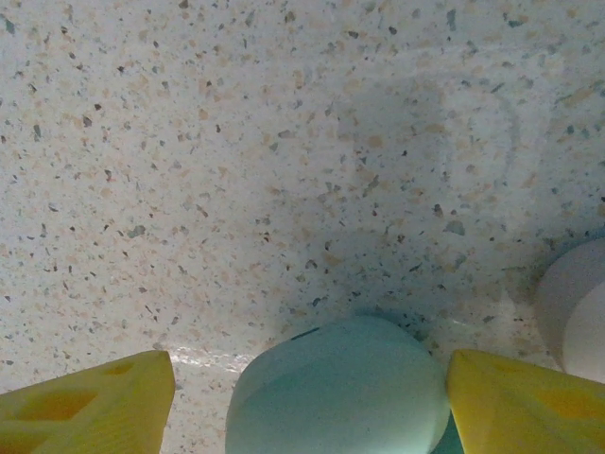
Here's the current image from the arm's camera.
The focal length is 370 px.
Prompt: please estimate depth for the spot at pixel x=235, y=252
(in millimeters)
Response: approx. 119 millimeters

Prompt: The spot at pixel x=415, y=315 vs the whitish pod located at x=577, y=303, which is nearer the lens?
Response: the whitish pod located at x=577, y=303

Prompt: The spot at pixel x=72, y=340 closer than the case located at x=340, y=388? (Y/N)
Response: N

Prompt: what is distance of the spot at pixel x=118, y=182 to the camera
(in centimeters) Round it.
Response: approx. 12 centimeters

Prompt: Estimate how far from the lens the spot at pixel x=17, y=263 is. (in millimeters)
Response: approx. 140 millimeters

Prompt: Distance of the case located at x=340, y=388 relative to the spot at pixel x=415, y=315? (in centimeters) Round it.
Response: approx. 4 centimeters

